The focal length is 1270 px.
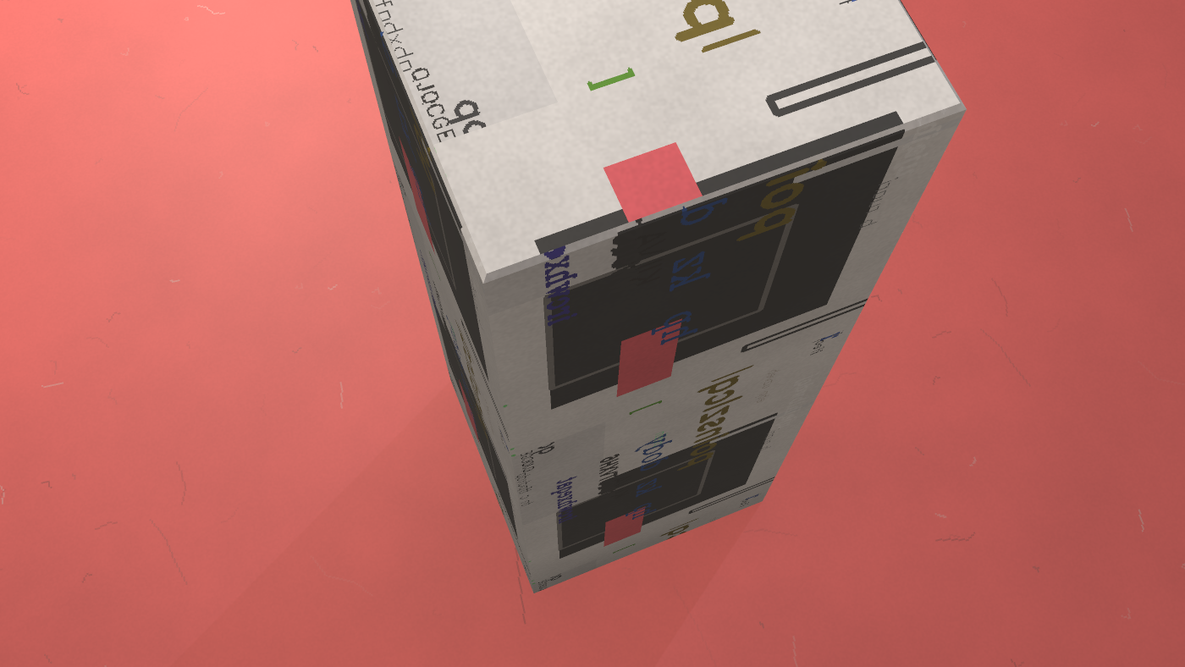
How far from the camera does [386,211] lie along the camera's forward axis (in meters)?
0.39

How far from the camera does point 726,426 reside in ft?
0.88

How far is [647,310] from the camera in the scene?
0.623 feet

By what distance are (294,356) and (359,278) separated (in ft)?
0.10

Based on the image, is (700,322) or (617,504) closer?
(700,322)

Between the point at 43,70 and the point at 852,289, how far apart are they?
30.3cm

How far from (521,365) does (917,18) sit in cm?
28.3

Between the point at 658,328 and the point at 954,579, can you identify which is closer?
the point at 658,328

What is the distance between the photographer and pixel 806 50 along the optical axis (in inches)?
6.79

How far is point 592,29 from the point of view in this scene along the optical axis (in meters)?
0.17

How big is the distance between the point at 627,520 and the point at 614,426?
0.266 ft

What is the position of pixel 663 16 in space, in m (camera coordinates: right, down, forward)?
(0.010, -0.044, 0.174)

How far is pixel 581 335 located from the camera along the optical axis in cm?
18.9

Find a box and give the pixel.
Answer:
[648, 235]

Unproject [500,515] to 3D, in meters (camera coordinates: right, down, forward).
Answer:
(-0.026, 0.051, 0.355)

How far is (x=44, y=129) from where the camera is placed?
1.317 ft

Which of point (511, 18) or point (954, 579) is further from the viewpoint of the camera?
point (954, 579)

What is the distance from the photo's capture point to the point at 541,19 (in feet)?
0.57
